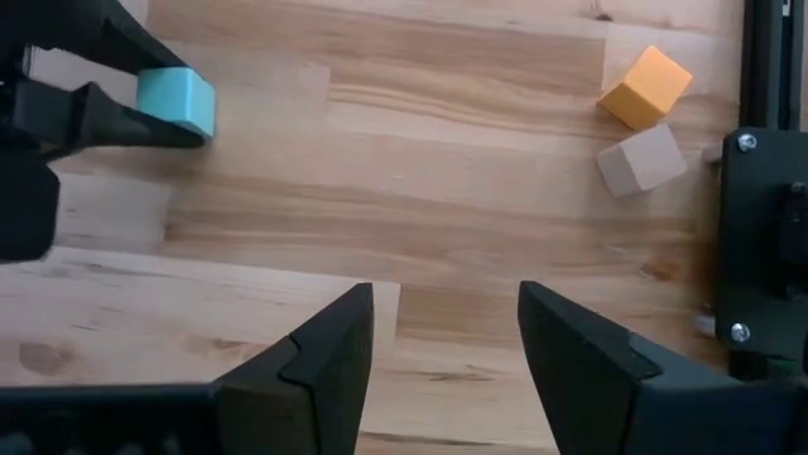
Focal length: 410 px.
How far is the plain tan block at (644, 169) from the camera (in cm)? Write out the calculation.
True span ≈ 3.1 cm
Edges: (629, 138), (653, 188)
Span in pixels = √((653 - 629)² + (188 - 138)²) = 55 px
Distance from the camera = focal length × true span / span in pixels = 410 × 3.1 / 55 = 23.1 cm
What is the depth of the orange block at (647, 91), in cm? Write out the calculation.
True span ≈ 3.1 cm
Edges: (627, 73), (668, 110)
Span in pixels = √((668 - 627)² + (110 - 73)²) = 55 px
Distance from the camera = focal length × true span / span in pixels = 410 × 3.1 / 55 = 23.1 cm
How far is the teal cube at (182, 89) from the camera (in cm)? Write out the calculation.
True span ≈ 3.1 cm
Edges: (169, 120), (191, 69)
Span in pixels = √((191 - 169)² + (120 - 69)²) = 56 px
Distance from the camera = focal length × true span / span in pixels = 410 × 3.1 / 56 = 22.7 cm
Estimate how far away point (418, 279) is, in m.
0.25
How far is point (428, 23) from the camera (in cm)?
25.8
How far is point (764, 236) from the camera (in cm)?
22.6
